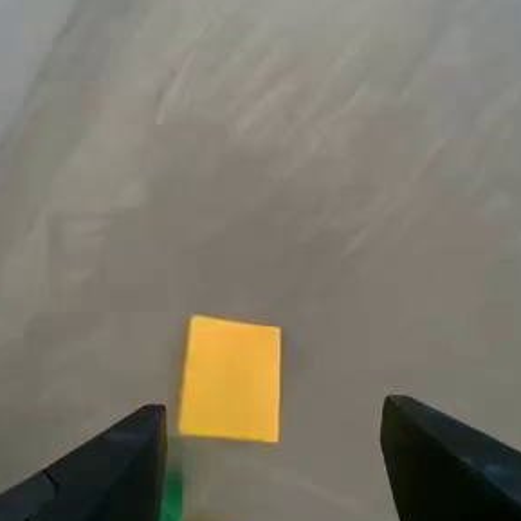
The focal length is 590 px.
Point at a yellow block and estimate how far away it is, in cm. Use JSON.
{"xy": [229, 390], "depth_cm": 17.5}
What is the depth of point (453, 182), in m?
0.185
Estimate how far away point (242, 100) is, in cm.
17.5
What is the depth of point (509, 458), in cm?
7.7
